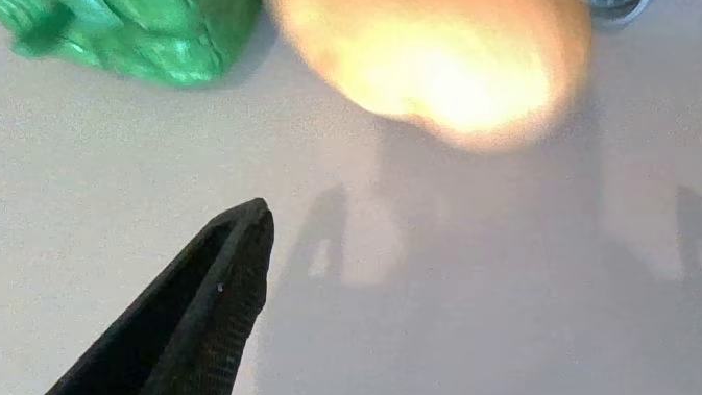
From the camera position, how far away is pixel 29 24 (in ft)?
0.643

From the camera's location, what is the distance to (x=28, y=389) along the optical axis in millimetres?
183

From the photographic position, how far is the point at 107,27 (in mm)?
197

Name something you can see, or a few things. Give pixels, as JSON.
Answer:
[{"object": "potato", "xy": [430, 4]}]

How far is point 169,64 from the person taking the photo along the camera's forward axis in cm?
20.3
